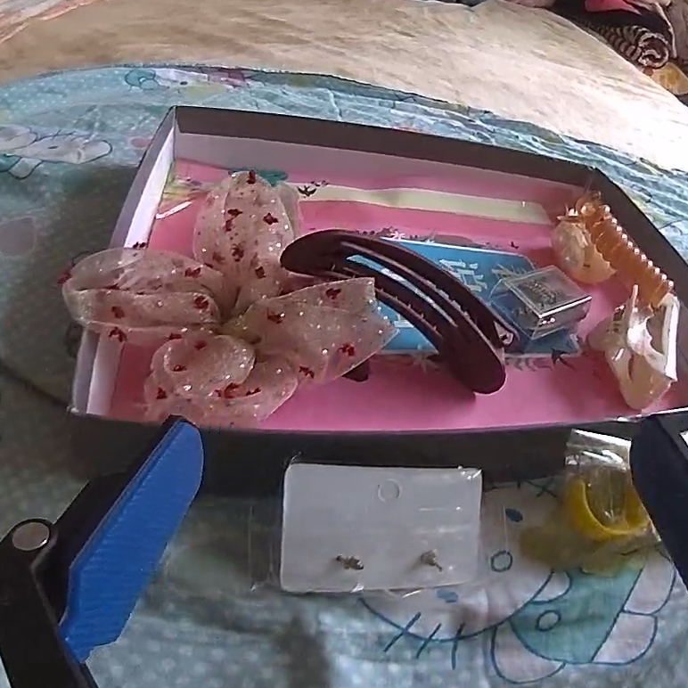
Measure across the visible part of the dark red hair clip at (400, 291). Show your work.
True span ≈ 9.1 cm
Edges: (312, 232), (503, 360)
Span in the image = sqrt((503 - 312)^2 + (360 - 232)^2) = 230 px
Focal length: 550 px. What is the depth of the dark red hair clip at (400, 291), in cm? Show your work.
Distance from the camera = focal length * true span / span in the image = 550 * 9.1 / 230 = 21.8 cm
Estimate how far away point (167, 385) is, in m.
0.148
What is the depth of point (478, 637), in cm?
14.3
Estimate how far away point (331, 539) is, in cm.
14.6
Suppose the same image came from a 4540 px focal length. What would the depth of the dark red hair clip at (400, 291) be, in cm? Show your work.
Distance from the camera = focal length * true span / span in the image = 4540 * 9.1 / 230 = 179.6 cm
